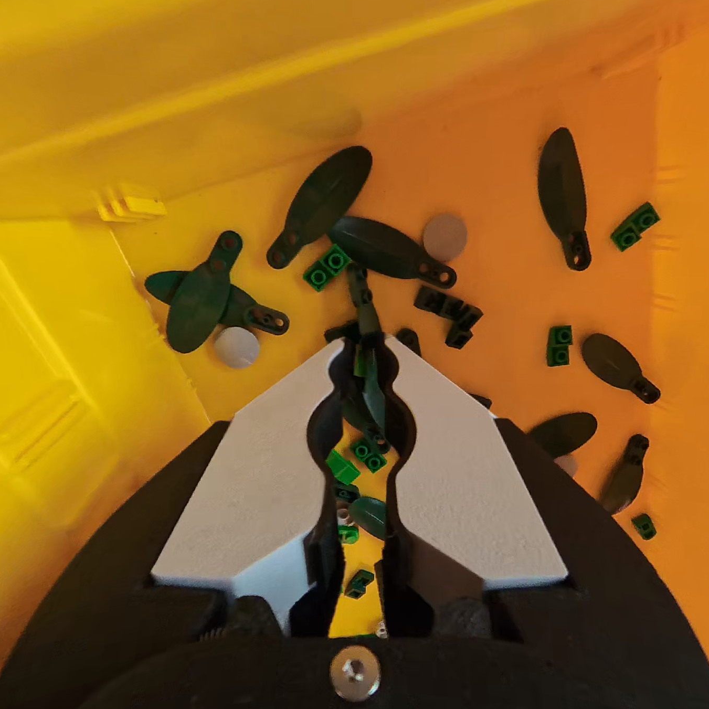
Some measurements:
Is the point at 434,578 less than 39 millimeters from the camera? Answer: No.
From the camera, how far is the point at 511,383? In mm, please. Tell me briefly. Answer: Depth: 173 millimeters.
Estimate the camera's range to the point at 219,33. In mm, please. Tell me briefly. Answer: About 51 millimeters from the camera.
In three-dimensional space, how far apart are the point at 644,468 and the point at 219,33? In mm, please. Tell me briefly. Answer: 239 millimeters or so.
